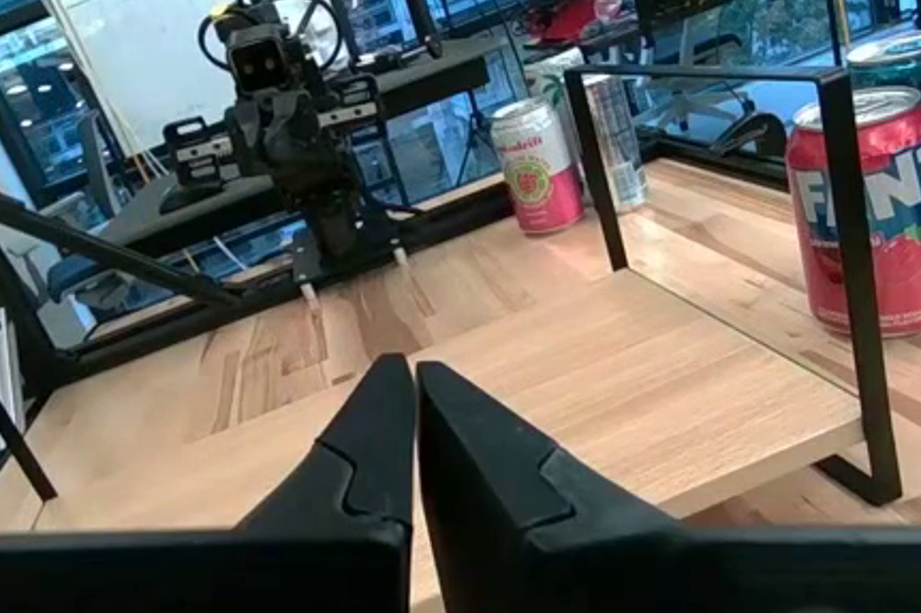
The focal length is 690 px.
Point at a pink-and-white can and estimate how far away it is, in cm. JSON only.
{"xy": [526, 127], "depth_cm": 65.8}
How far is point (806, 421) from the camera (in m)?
0.274
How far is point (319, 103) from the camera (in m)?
0.591
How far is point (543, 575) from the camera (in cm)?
5.4
